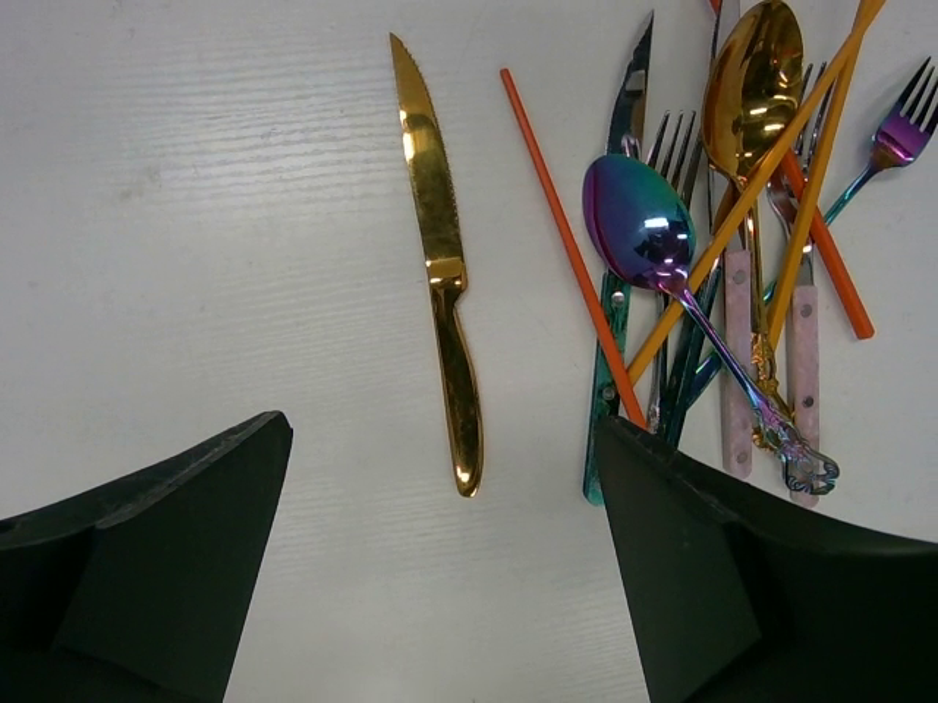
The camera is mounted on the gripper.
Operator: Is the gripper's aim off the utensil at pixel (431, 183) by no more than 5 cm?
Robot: yes
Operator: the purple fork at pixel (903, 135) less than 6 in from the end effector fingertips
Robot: no
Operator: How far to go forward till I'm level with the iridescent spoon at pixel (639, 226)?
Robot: 126 mm ahead.
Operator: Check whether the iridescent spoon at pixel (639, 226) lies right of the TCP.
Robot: yes
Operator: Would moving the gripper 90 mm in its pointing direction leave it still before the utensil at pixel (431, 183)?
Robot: yes
